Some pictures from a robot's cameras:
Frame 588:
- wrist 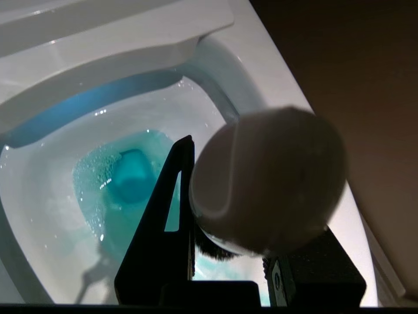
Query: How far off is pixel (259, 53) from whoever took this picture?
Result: 316 mm
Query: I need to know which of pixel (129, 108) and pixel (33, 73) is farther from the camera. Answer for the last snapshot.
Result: pixel (129, 108)
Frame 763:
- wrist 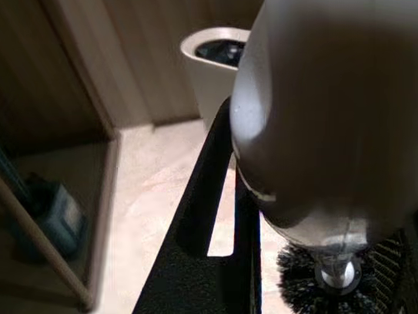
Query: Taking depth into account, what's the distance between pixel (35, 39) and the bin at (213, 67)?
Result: 418 mm
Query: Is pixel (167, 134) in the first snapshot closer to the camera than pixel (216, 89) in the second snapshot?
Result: yes
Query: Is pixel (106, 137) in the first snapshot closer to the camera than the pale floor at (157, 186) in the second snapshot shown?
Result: yes
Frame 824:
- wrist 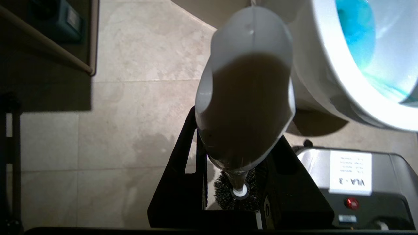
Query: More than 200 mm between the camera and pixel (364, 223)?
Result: yes
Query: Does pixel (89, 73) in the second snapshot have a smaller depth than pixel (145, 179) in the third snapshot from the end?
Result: no
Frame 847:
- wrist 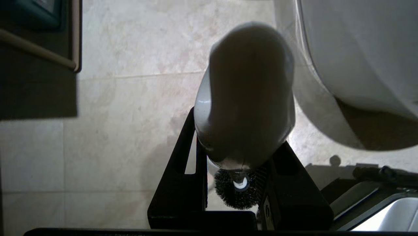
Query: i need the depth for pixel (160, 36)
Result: 580 mm
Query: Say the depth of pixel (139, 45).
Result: 585 mm
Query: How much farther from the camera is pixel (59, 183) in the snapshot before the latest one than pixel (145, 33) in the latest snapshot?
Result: 152 mm
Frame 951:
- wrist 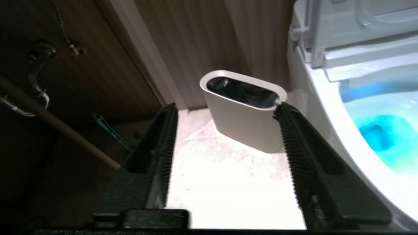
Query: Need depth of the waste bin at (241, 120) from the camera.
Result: 790 mm
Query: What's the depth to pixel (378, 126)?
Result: 647 mm
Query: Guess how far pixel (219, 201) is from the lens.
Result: 832 mm
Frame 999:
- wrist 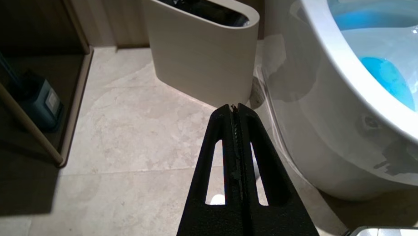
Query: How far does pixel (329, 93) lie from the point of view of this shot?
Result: 501 mm
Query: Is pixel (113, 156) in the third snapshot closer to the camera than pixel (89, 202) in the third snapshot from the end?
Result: no
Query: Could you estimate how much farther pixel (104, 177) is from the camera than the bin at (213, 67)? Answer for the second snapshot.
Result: 296 mm
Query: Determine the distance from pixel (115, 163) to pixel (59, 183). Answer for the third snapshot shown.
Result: 205 mm
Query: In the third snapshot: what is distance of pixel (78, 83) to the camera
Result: 765 mm
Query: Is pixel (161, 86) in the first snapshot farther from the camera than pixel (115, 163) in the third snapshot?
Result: no
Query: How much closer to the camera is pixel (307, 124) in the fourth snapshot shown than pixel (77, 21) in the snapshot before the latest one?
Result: 197 mm
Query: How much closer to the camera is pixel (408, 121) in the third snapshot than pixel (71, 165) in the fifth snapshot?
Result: 761 mm
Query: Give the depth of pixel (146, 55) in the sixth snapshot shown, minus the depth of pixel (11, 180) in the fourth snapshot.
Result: 459 mm
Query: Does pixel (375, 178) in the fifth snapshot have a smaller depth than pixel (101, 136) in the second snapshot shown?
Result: yes
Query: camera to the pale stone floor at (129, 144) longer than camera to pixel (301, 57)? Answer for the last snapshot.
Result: yes
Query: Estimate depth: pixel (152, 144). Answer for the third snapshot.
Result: 755 mm
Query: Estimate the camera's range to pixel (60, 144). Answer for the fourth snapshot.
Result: 600 mm
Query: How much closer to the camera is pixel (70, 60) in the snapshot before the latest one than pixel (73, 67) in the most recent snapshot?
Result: 161 mm
